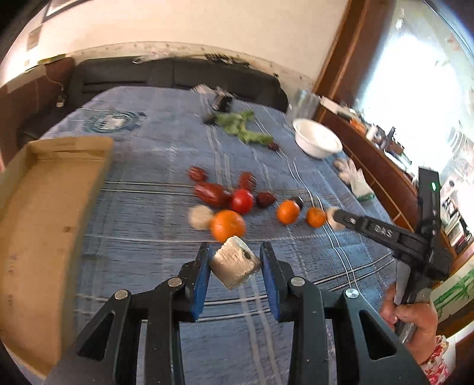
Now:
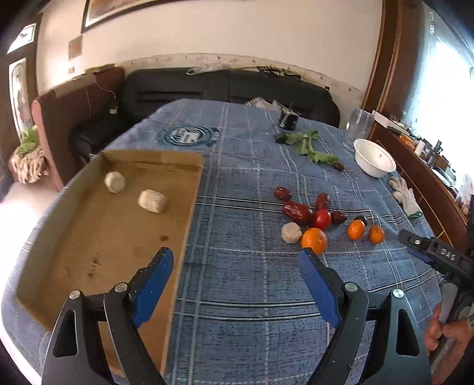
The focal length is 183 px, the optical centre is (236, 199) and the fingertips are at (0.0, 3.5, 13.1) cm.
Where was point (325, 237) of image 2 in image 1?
[243, 221]
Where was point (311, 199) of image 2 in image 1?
[234, 180]
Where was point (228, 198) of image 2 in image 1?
[135, 182]
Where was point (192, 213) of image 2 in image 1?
[92, 201]
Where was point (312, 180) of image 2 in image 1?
[237, 159]
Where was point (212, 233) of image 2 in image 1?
[112, 221]
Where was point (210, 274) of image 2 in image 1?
[106, 267]
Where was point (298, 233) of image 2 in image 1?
[207, 218]
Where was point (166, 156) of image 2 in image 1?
[80, 143]
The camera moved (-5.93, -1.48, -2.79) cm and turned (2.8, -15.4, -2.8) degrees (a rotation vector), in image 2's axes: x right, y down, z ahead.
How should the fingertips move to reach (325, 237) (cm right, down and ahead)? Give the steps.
Same point in image 1: (243, 221)
Lens distortion: too large to triangulate
Depth by eye ≈ 20.9 cm
Right of the camera ≈ 11.4 cm
Down from the camera ≈ 4.8 cm
From the fingertips = (right, down, depth) - fingertips = (11.4, 4.8, 20.9) - (0.0, 3.5, 13.1) = (11.4, 1.3, 7.8) cm
If I closed now, would that point be between the fingertips? no
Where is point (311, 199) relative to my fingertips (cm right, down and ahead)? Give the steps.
Same point in image 1: (234, 180)
Lens distortion: too large to triangulate
Depth by eye ≈ 29.7 cm
Right of the camera ≈ 13.0 cm
Down from the camera ≈ 0.0 cm
From the fingertips = (right, down, depth) - fingertips = (13.0, 0.0, 29.7) - (0.0, 3.5, 13.1) = (13.0, -3.5, 16.6) cm
If I closed now, would that point be between the fingertips? no
